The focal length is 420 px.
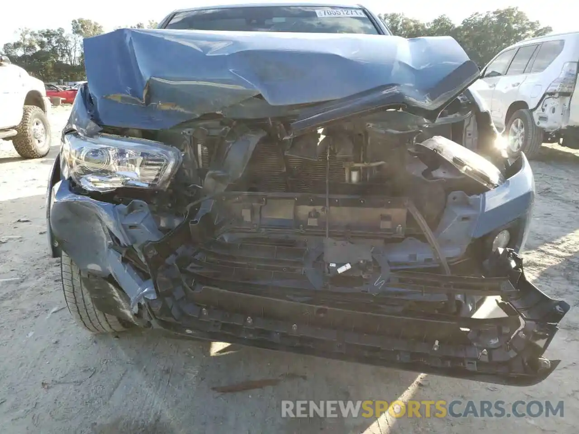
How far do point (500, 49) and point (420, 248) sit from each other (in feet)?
102

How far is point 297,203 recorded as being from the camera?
1.77m

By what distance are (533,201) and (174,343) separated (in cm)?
195

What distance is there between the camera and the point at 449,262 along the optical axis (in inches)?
67.1

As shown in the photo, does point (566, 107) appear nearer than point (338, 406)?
No

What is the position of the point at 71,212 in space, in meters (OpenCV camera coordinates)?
(-0.90, -0.02, 1.73)

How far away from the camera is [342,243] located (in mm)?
1682

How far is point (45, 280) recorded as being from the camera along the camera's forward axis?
10.0 feet

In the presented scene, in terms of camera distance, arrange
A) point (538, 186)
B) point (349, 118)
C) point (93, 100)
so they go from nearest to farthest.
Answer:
point (349, 118), point (93, 100), point (538, 186)

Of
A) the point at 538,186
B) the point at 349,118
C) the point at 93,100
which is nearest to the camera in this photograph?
the point at 349,118

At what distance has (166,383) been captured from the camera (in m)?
2.06

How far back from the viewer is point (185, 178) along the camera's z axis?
6.17ft

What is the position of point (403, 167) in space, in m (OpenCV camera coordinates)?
(0.50, -0.22, 1.85)

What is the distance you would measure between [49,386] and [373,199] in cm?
178

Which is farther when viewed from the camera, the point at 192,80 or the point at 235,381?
the point at 235,381

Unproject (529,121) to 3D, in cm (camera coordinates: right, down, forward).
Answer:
(364, -145, 639)

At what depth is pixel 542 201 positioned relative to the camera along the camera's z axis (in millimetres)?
4844

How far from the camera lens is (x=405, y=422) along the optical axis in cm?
185

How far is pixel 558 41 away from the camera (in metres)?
6.14

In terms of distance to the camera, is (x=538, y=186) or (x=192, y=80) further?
(x=538, y=186)

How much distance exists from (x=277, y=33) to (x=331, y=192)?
0.88 m

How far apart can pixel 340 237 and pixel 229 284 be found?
1.58ft

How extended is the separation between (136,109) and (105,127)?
16 centimetres
